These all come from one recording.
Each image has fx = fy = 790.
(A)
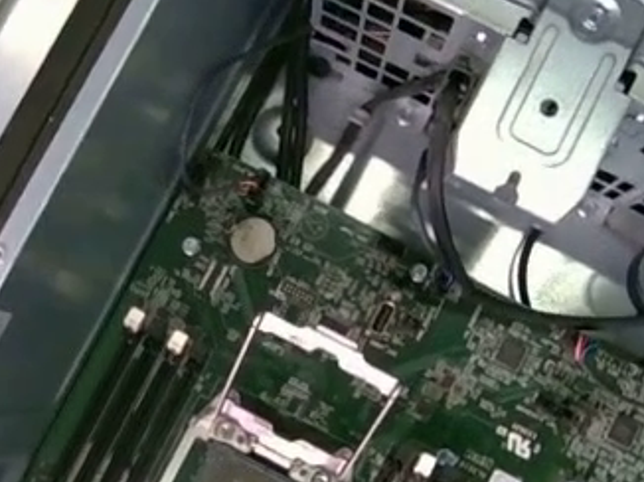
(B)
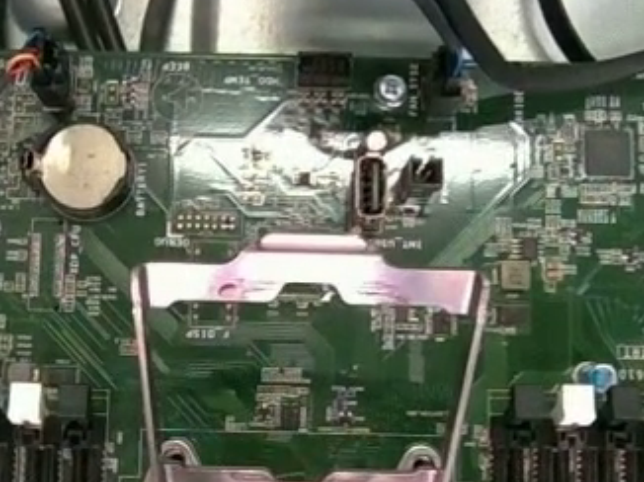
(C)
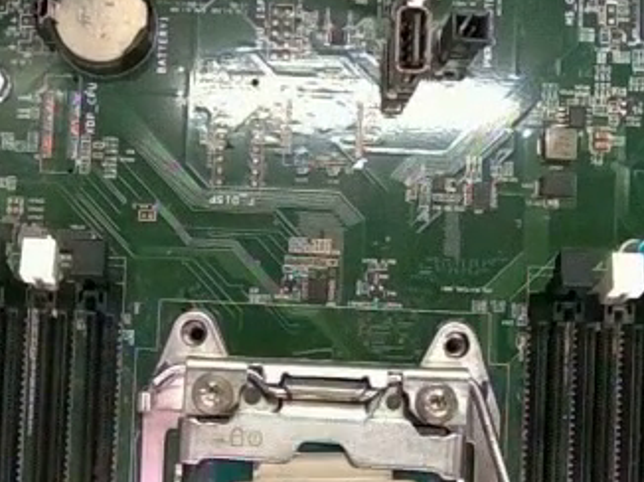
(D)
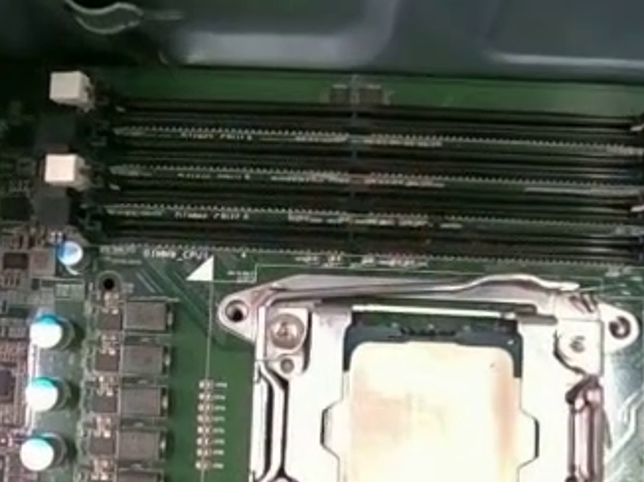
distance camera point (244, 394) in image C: Along the camera's viewing axis, point (244, 394) in image C is 0.160 metres out.
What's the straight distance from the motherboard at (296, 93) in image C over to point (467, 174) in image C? Going straight from the motherboard at (296, 93) in image C to point (467, 174) in image C covers 0.041 metres.
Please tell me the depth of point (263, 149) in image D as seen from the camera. The camera is separated from point (263, 149) in image D by 0.198 metres.
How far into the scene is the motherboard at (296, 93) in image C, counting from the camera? The picture puts the motherboard at (296, 93) in image C at a depth of 0.175 metres.
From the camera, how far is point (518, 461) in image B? Looking through the camera, point (518, 461) in image B is about 0.173 metres away.
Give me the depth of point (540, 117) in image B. Point (540, 117) in image B appears at a camera distance of 0.194 metres.
